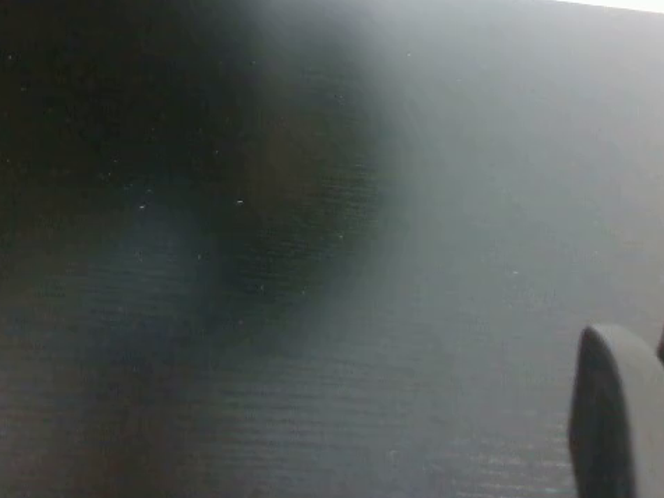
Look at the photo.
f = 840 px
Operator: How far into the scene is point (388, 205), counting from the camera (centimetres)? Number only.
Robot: 38.9
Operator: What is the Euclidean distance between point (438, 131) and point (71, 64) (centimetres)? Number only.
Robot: 18.9
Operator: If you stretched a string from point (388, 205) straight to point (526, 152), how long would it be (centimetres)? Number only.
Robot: 9.1
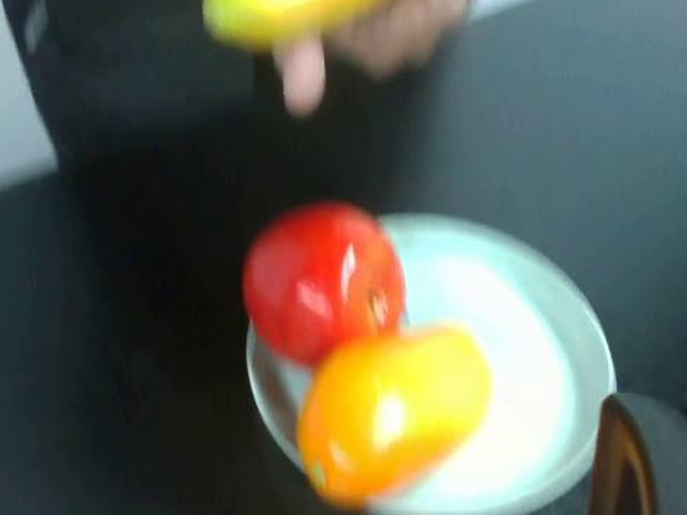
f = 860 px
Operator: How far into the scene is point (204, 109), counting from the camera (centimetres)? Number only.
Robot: 67.7
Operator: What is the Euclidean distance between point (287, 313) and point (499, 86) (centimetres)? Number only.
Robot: 29.7
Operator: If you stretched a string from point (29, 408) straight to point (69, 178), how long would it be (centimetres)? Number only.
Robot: 21.0
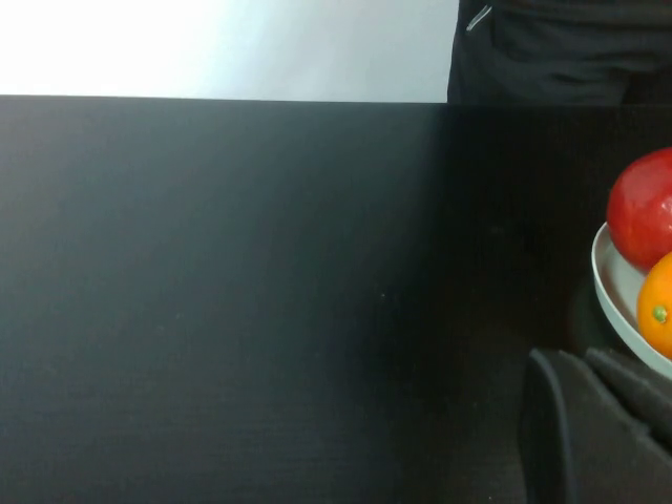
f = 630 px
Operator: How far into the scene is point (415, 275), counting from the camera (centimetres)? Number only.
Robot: 36.7
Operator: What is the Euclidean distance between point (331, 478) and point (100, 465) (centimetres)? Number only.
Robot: 10.6
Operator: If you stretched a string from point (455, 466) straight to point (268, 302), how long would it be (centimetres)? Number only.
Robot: 14.0
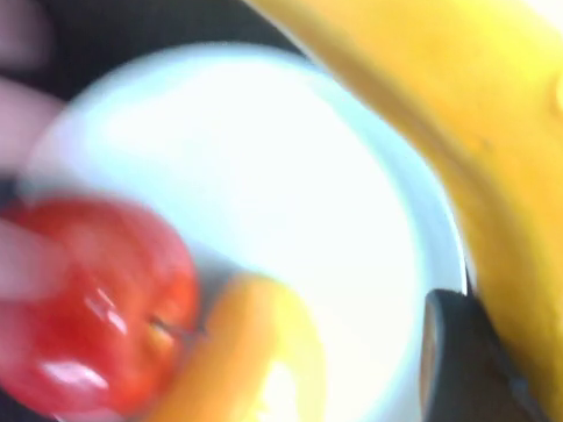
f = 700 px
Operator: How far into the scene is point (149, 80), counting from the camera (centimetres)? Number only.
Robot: 29.1
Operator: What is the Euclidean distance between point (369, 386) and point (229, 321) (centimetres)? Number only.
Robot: 6.7
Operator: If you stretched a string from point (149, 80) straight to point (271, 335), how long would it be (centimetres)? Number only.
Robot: 11.6
